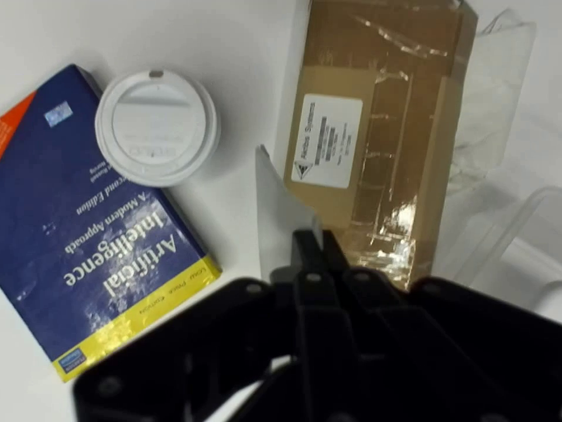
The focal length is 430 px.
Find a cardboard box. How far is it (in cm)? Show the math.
Position in the image: (390, 46)
Endpoints: (292, 119), (452, 148)
Apparent span = sqrt((452 - 292)^2 + (148 - 119)^2) = 163 px
Actual span: about 14.4 cm
Distance = focal length * actual span / apparent span = 430 * 14.4 / 163 = 38.0 cm
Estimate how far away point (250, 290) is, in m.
0.12
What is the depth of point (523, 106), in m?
0.41
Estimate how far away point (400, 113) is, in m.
0.36
